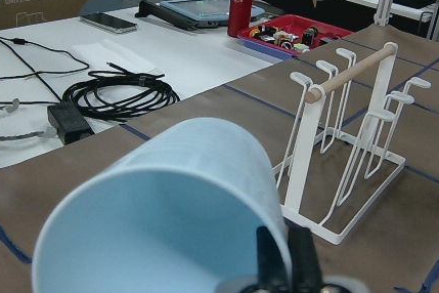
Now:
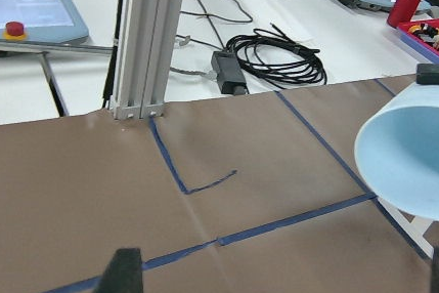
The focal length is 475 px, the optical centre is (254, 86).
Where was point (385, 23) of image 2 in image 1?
[226, 35]
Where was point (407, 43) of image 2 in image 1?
[251, 47]
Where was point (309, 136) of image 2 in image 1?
hidden
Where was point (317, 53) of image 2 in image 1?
[161, 78]
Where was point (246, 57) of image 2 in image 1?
[87, 103]
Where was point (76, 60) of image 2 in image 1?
out of view
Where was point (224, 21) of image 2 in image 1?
[57, 74]
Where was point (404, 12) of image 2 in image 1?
[240, 20]
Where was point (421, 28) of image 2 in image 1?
[259, 30]
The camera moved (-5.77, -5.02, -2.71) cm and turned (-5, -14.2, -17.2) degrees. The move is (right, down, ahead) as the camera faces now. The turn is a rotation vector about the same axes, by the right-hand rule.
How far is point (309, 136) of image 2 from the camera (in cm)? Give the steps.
Match in image 1: hidden, so can't triangulate
Depth ≈ 71.6 cm
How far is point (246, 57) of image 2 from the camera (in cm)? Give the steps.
Match in image 1: (87, 103)
Lens distortion: small
With the camera's turn undone = (87, 103) rotated by (5, 14.2, 17.2) degrees = (217, 31)
Disparity in x = 217 - 246 = -29 px
Pixels from centre = 217 - 254 = -37 px
Depth = (focal length · move right - pixels from centre · move ahead) / disparity = (475 · (-5.77) - (-37) · (-2.71)) / (-29) = (-2740.75 - 100.27) / (-29) = -2841.02 / (-29) = 98.0 cm
